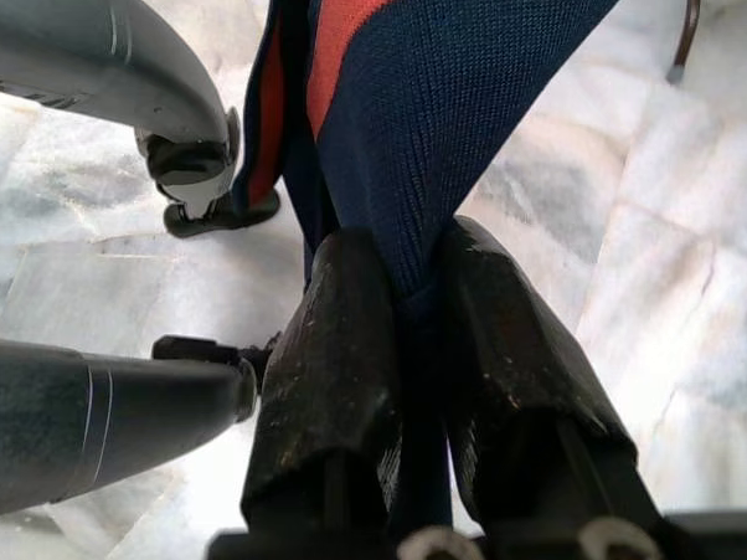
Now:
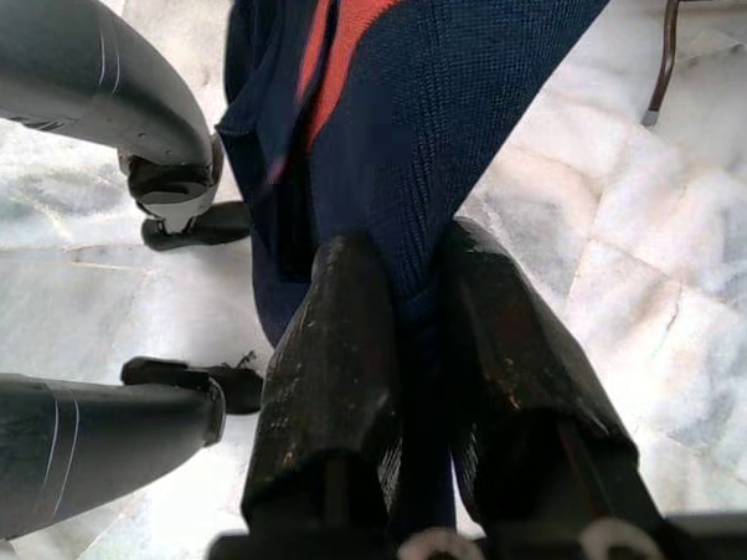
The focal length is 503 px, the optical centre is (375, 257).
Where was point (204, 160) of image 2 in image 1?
[220, 137]
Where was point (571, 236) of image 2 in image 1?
[597, 201]
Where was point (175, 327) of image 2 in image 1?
[202, 312]
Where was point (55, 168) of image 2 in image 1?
[77, 162]
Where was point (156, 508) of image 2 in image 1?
[195, 489]
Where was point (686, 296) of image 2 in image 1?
[721, 256]
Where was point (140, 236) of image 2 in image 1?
[163, 224]
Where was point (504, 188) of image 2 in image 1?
[524, 155]
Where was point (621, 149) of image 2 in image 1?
[645, 109]
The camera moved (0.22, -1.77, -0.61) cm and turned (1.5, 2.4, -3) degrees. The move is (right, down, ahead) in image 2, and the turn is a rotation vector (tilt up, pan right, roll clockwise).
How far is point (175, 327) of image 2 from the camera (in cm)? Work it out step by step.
In image 1: (202, 312)
Lens distortion: small
Without the rotation = (202, 312) rotated by (-1.5, -2.4, 3) degrees = (174, 316)
Parallax in y = 316 - 327 = -11 px
Pixels from centre = 316 - 257 = 59 px
Depth = (focal length * move down - pixels from centre * move ahead) / parallax = (503 * (-1.77) - 59 * (-0.61)) / (-11) = (-890.31 - (-35.99)) / (-11) = -854.32 / (-11) = 77.7 cm
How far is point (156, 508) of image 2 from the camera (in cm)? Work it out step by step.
In image 1: (195, 489)
Lens distortion: small
Without the rotation = (195, 489) rotated by (-1.5, -2.4, 3) degrees = (156, 499)
Parallax in y = 499 - 508 = -9 px, too small to triangulate
Estimated depth ≈ 70.0 cm
